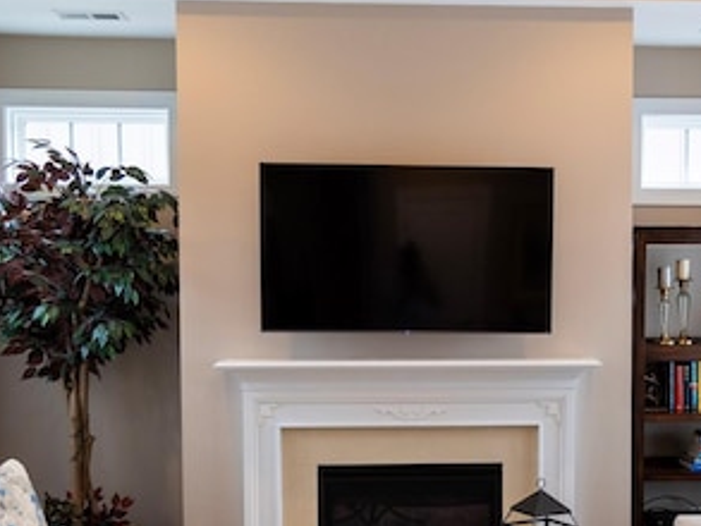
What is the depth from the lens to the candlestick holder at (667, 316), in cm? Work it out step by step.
Edges: (667, 287), (667, 345)
True size parallel to the image plane: about 29.0 cm
Size in the image = 345 - 287 = 58 px
Focal length: about 900 px
Distance from the camera = focal length * true size / size in the image = 900 * 29.0 / 58 = 450.0 cm
